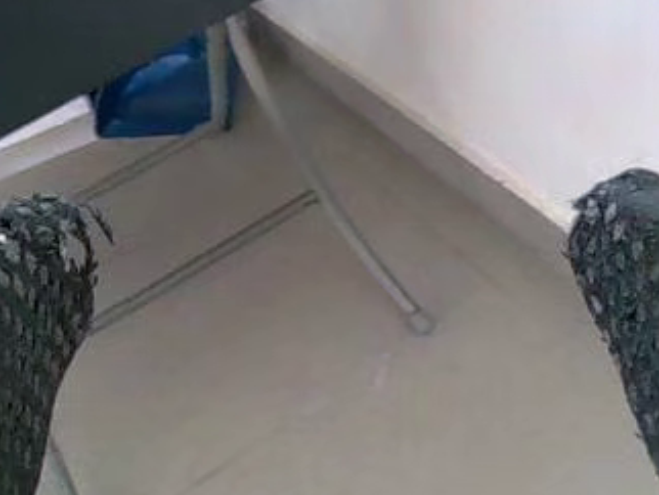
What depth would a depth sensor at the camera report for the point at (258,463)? 88.9cm
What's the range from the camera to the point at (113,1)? 35.0cm
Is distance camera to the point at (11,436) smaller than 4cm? no
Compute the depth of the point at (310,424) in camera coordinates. 90.8cm
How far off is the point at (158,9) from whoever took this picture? 36.2cm
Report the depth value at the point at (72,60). 35.2cm
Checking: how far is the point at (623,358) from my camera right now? 9.6cm
